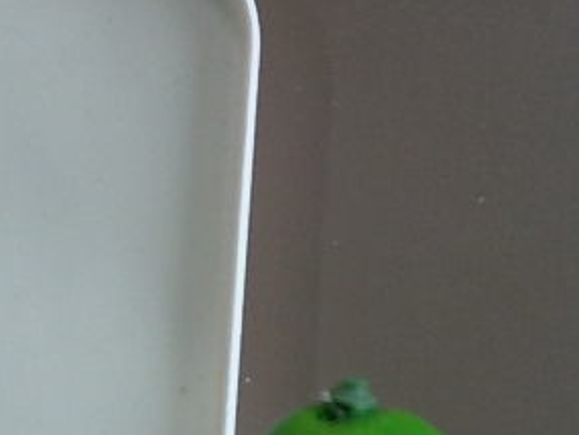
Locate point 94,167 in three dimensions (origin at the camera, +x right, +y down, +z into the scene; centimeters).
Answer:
(-5.3, -1.4, 25.4)

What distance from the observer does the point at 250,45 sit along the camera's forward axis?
234 millimetres

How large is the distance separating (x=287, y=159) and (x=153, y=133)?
3.7 centimetres

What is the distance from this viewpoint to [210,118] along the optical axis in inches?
9.72

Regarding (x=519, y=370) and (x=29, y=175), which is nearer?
(x=519, y=370)

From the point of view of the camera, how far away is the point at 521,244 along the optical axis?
0.770 ft

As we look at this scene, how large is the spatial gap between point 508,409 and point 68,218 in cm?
12.6

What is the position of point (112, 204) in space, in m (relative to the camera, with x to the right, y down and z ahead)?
(-0.048, -0.004, 0.253)

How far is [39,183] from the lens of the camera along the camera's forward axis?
10.12 inches

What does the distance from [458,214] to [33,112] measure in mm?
118

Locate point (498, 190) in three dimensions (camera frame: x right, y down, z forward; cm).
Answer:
(5.2, -0.7, 23.6)

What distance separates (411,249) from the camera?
0.786ft

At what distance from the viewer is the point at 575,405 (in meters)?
0.233

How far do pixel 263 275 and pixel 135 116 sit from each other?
0.055 metres

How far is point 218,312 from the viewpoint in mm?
247

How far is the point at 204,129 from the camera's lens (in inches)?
9.74

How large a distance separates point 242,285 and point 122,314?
1.37 inches

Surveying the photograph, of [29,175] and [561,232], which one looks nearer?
[561,232]

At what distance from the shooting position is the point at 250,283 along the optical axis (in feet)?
0.810
